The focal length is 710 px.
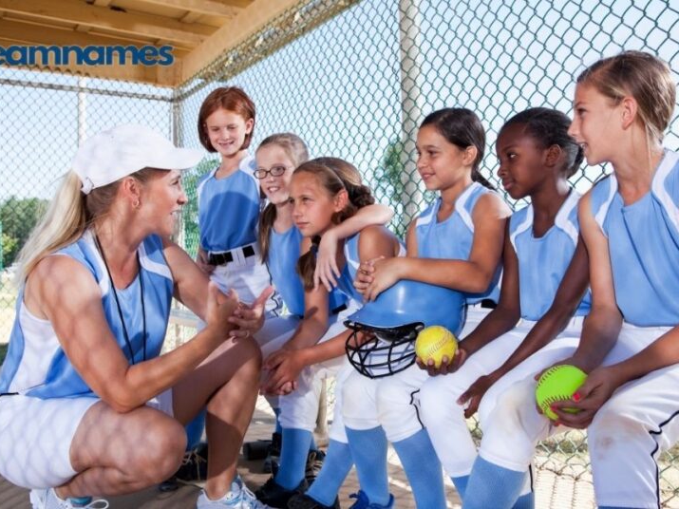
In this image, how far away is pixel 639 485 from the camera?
1.73 m

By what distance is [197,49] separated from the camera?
6832 millimetres

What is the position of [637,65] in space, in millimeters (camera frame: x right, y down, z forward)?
(904, -572, 2121)

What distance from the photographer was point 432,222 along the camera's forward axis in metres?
2.95

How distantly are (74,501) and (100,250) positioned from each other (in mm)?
854

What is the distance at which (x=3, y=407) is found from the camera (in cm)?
241

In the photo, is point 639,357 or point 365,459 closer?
point 639,357

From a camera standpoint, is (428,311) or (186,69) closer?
(428,311)

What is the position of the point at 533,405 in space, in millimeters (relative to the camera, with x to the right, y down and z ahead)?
(566, 443, 2053)

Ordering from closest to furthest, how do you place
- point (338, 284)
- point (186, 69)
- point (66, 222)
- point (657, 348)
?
1. point (657, 348)
2. point (66, 222)
3. point (338, 284)
4. point (186, 69)

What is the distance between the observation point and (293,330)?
3.41 meters

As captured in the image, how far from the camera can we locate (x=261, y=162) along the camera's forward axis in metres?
3.66

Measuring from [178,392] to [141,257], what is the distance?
1.71 ft

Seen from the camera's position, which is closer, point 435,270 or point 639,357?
point 639,357

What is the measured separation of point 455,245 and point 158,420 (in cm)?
131

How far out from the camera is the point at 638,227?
2.15 m

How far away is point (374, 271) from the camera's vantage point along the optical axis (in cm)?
260

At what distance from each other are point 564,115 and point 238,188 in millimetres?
1935

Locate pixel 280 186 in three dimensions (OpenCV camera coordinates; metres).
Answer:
(-0.30, -0.35, 3.64)

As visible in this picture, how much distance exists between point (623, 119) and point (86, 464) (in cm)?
201

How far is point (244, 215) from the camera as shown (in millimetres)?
4015

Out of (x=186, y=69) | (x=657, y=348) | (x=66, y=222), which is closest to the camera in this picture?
(x=657, y=348)

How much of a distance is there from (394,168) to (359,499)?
2331 mm
